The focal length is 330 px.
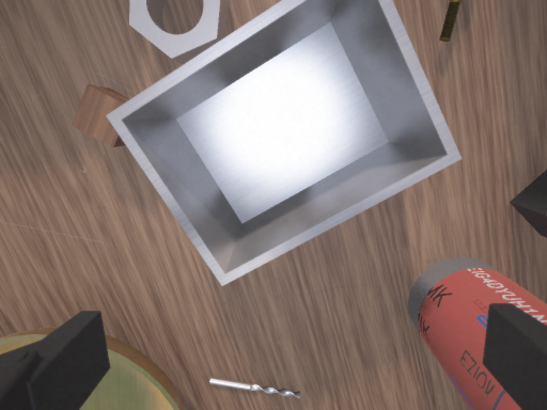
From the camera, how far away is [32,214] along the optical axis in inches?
7.42

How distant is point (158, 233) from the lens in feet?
0.625

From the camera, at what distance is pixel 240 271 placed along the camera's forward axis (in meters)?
0.125

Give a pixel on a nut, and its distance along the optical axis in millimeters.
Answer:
(185,43), 146 millimeters

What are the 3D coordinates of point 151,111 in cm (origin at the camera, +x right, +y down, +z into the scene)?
(-4.6, -3.5, 12.5)

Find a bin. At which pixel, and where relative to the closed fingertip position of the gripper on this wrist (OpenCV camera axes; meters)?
(287, 129), offset (0.002, -0.077, 0.077)

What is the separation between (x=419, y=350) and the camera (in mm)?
208

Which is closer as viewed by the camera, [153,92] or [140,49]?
[153,92]

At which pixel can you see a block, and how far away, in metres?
(96, 113), 0.154 metres

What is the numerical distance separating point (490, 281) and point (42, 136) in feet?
0.798

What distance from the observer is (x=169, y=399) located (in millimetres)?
176

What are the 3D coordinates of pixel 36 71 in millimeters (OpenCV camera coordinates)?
(-121, -68, 169)

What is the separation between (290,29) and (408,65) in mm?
48

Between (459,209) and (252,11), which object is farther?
(459,209)

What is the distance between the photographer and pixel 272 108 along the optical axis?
169mm

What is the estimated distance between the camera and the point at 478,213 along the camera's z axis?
0.185 metres

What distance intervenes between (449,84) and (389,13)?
0.085 meters

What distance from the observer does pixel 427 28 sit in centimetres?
16.2

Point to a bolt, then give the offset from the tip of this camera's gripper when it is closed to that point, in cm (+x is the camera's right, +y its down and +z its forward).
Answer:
(450, 20), offset (7.7, -12.3, 5.9)

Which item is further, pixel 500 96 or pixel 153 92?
pixel 500 96
